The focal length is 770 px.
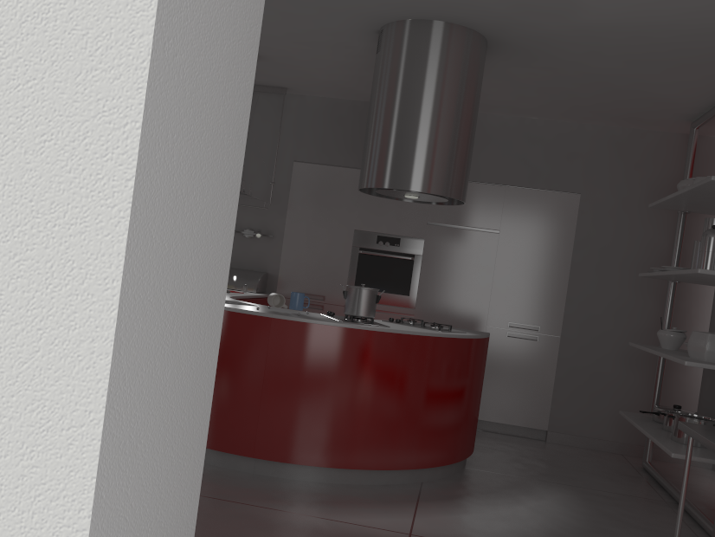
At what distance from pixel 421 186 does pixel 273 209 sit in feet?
8.41

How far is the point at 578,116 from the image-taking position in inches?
238

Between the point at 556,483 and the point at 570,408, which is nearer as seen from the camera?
the point at 556,483

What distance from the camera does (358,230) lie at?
6.50 metres

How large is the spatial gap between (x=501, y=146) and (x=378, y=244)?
1.29m

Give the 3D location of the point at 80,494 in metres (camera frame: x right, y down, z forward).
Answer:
(-0.24, 0.20, 0.67)

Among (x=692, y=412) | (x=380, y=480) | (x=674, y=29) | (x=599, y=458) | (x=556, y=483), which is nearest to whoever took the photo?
(x=674, y=29)

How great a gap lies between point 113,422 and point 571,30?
3992 mm

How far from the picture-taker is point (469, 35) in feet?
14.2

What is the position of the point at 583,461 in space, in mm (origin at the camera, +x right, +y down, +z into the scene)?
(1678, 1429, 5673)

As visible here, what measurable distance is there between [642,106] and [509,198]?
1268 mm

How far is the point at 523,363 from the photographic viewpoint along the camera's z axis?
6.28 meters

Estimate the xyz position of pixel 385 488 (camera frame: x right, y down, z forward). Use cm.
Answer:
(16, 122, 423)

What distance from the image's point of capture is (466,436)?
4736mm

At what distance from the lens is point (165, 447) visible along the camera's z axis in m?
0.82

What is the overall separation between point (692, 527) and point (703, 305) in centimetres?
233

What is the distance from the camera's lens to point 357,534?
3407 mm

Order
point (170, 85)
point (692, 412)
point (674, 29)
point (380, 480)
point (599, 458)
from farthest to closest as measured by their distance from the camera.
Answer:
point (599, 458) → point (692, 412) → point (380, 480) → point (674, 29) → point (170, 85)

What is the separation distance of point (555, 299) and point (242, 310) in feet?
10.0

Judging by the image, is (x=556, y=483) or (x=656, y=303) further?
(x=656, y=303)

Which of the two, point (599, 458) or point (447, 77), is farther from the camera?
point (599, 458)

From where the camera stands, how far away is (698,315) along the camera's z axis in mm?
6093

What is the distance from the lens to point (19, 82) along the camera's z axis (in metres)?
0.68
